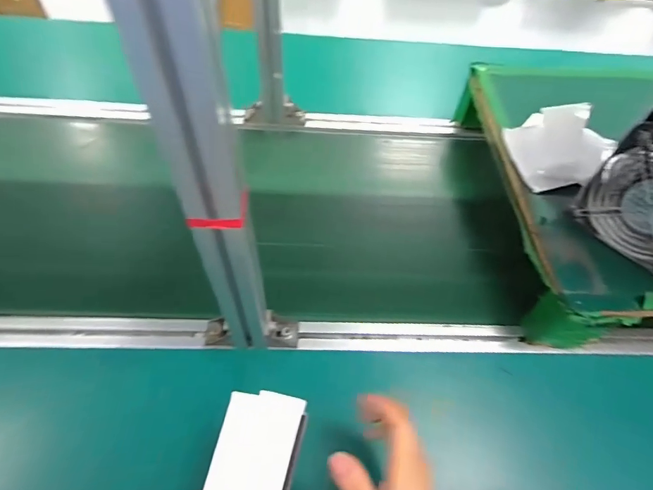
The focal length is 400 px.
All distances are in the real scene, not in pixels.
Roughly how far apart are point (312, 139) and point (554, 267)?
47.2 cm

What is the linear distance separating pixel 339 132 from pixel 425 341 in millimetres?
432

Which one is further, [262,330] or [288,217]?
[288,217]

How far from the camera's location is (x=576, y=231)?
1.758 feet

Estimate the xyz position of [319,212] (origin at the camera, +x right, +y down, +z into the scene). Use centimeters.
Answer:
(-1.4, -6.4, 83.0)

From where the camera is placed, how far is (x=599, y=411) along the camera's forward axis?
2.705ft

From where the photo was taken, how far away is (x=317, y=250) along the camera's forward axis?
847 mm

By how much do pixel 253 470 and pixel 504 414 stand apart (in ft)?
2.53

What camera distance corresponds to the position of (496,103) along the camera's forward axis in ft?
3.88

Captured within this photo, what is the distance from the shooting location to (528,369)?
898mm

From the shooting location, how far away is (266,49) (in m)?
0.69

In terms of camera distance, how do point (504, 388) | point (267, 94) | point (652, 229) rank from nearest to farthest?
point (652, 229) < point (267, 94) < point (504, 388)

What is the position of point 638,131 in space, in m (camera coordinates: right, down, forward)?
(0.336, -0.122, 0.438)

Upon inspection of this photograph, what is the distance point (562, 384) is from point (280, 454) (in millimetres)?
756

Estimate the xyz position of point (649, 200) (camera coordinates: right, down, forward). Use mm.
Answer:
(366, -51, 454)

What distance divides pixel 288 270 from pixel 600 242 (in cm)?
54.6

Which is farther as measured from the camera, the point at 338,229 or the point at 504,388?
the point at 504,388

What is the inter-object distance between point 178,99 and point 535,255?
0.46m

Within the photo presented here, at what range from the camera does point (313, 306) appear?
2.825 feet

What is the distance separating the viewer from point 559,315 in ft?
1.54

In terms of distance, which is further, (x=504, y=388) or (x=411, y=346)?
(x=504, y=388)

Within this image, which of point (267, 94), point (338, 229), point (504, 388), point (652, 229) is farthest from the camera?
point (504, 388)

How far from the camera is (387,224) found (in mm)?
830
